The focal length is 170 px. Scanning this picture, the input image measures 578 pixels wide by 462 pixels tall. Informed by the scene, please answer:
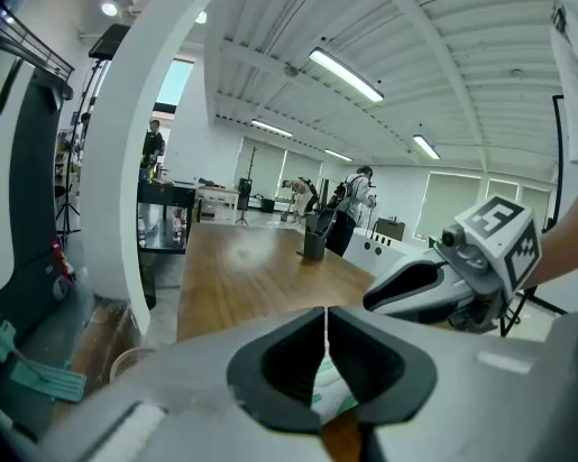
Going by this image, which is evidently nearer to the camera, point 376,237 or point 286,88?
point 376,237

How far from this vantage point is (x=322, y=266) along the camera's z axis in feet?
2.016

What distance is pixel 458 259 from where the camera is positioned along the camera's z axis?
0.387 ft

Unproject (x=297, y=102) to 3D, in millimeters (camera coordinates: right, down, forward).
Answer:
(104, -2781, 3107)

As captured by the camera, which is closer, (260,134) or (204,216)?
(204,216)

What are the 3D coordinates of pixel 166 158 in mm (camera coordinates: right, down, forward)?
(-3771, -2089, 4451)

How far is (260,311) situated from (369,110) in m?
3.655

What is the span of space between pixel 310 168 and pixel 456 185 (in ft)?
13.821

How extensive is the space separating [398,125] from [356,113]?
3.211 ft

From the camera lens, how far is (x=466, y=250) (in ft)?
0.368

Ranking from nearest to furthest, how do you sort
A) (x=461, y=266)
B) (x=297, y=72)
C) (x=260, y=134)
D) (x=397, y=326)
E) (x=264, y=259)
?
(x=397, y=326)
(x=461, y=266)
(x=264, y=259)
(x=297, y=72)
(x=260, y=134)

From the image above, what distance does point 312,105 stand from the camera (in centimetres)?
307.8

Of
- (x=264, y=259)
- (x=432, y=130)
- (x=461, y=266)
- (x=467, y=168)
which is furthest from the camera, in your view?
(x=467, y=168)

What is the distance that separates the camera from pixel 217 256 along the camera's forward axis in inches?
21.14

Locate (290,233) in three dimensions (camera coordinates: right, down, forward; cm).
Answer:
(0.6, 1.7, 97.7)

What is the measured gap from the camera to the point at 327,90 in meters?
2.237

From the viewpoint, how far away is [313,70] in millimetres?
1944

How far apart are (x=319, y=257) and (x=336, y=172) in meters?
4.989

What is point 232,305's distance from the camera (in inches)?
13.17

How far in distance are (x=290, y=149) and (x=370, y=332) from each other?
17.981 feet

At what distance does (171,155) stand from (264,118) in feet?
9.915

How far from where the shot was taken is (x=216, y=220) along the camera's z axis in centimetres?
375.5

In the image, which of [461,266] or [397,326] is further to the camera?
[461,266]
